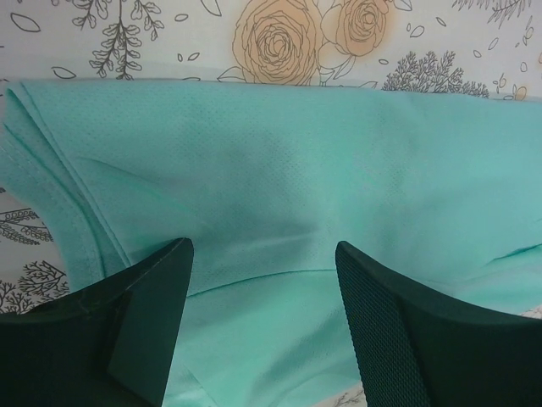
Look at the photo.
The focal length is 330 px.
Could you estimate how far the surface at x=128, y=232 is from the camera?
13.1 centimeters.

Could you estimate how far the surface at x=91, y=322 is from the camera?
6.5 centimeters.

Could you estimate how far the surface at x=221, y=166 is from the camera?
13.7 centimeters.

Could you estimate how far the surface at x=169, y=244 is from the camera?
13.4 centimeters.

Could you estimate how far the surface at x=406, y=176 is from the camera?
18.5 centimeters.

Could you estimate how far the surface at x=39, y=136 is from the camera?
10.6 centimeters.

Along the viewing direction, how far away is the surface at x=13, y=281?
12.6 centimeters.

